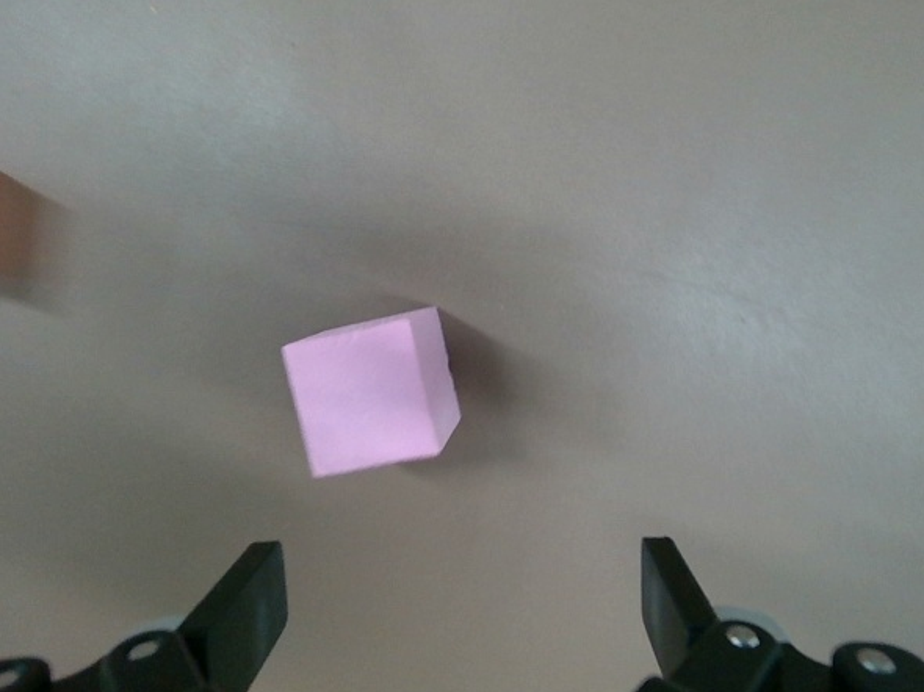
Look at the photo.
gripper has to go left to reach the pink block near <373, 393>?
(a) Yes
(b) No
a

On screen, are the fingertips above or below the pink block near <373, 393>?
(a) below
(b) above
a

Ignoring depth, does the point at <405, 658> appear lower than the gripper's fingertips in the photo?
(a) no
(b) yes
b

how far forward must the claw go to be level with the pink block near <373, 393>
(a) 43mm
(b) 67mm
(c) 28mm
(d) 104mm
d

